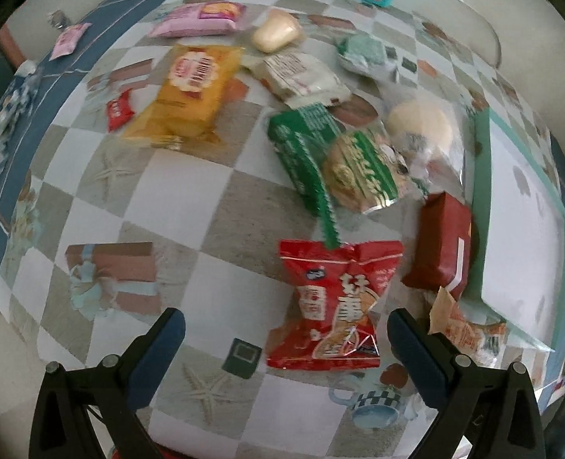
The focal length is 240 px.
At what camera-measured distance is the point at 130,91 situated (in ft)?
0.54

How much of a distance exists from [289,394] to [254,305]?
0.219ft

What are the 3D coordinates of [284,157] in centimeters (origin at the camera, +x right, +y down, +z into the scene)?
(0.1, -4.7, 15.1)

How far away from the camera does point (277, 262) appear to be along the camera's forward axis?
150 millimetres

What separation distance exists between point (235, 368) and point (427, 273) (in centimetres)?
14.2

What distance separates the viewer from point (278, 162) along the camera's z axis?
0.16 metres

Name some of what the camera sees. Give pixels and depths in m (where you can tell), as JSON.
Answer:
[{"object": "wrapped bun", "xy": [421, 124], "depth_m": 0.140}, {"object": "pink pack", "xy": [200, 19]}, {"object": "red snack bag", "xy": [336, 301], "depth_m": 0.120}, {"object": "green cracker pack", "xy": [297, 149], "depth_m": 0.135}, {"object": "yellow pack", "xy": [193, 91], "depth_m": 0.127}]

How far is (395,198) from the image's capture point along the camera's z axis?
11.8 cm

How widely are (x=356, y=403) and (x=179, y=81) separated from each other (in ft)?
0.83

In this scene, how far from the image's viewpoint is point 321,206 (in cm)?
12.2

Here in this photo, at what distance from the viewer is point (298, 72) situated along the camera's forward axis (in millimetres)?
160

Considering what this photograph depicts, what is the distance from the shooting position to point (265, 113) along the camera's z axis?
17.0 cm

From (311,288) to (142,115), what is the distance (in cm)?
15.0

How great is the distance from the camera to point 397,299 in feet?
0.50

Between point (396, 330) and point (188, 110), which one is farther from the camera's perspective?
point (188, 110)

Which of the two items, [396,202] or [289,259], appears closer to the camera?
[289,259]

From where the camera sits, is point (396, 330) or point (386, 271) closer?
point (396, 330)

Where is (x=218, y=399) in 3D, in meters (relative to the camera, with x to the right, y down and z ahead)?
(-0.043, 0.112, 0.125)
